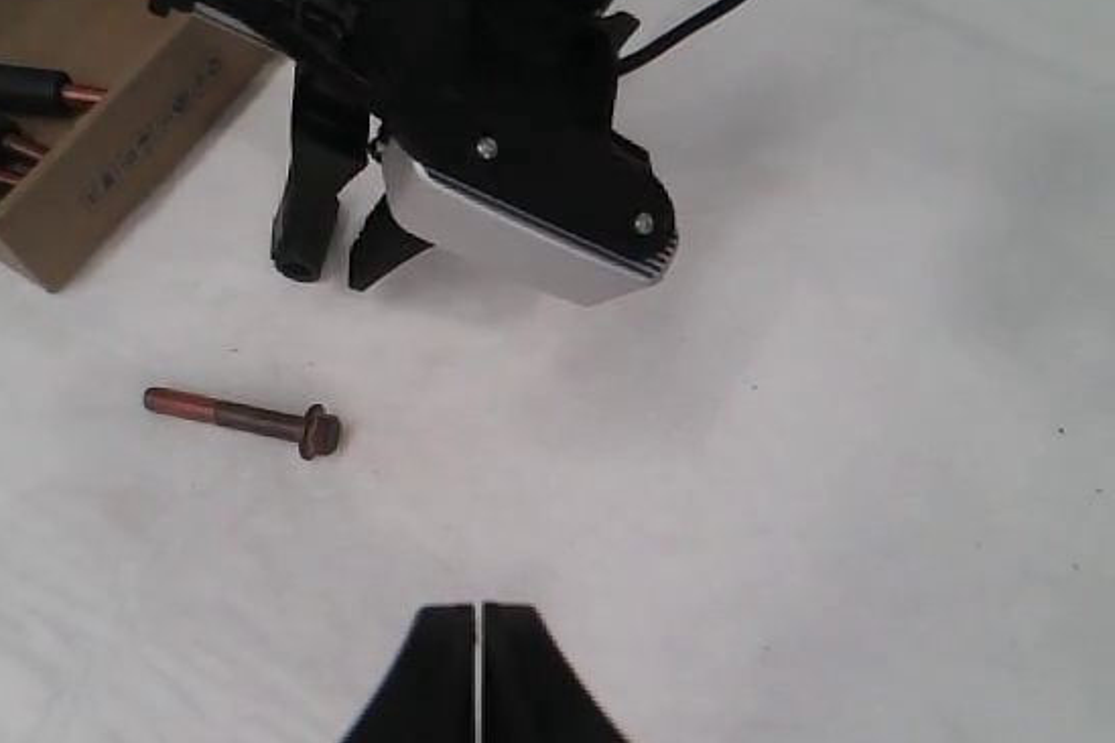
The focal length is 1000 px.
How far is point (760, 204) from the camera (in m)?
0.41
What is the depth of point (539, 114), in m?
0.24
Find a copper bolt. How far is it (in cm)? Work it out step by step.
Position in the image: (317, 431)
Opposite edges: (173, 417), (343, 435)
Span in pixels = sqrt((343 - 173)^2 + (435 - 417)^2) = 171 px
Real span: about 6.5 cm
Distance = focal length * real span / span in pixels = 1000 * 6.5 / 171 = 38.0 cm
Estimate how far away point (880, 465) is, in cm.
36.6
